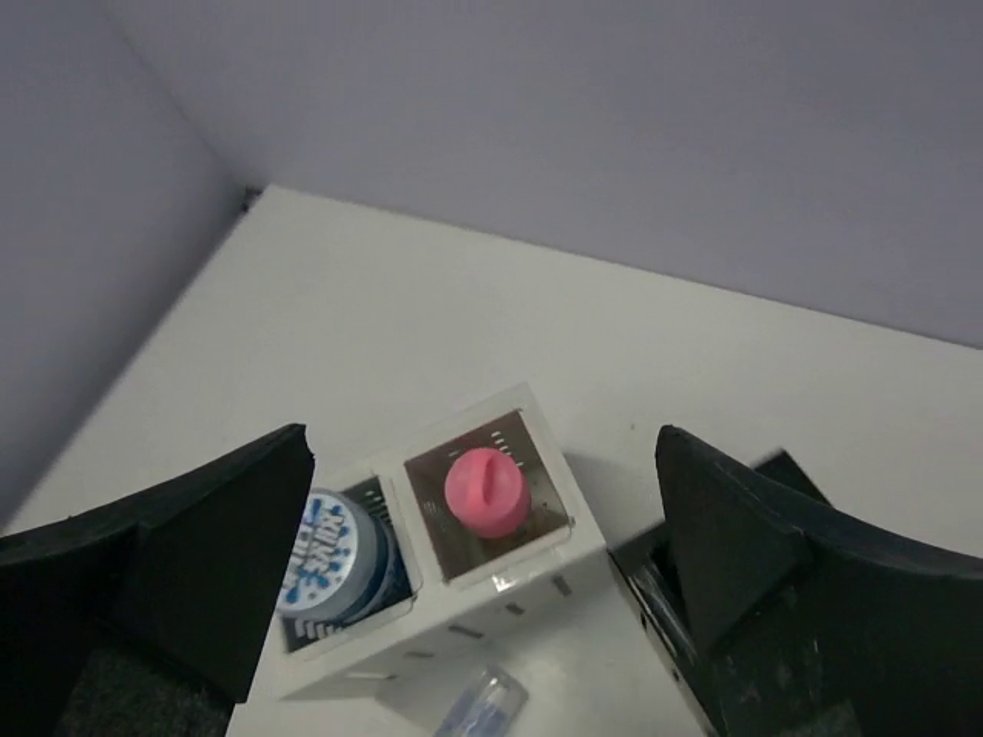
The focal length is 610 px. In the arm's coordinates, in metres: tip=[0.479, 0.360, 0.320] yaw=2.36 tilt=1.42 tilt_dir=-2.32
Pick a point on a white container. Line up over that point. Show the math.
White container: at (476, 587)
Going straight down, the gripper lands at: (590, 625)
Error right in the image ≈ -0.047 m
Error up in the image ≈ 0.002 m
Image right, in the arm's axes = (cos(yaw), sin(yaw)) = (cos(2.36), sin(2.36)) = (-0.710, 0.704)
Image up, in the arm's axes = (-sin(yaw), cos(yaw)) = (-0.704, -0.710)
Move = error right · image right + error up · image up = -0.047 · (-0.710, 0.704) + 0.002 · (-0.704, -0.710) = (0.032, -0.035) m
Goal = tip + move = (0.479, 0.360) + (0.032, -0.035) = (0.511, 0.325) m
Distance to move = √(0.032² + (-0.035)²) = 0.047 m
Lined up already (within 0.02 m)? 0.047 ≥ 0.02, so no
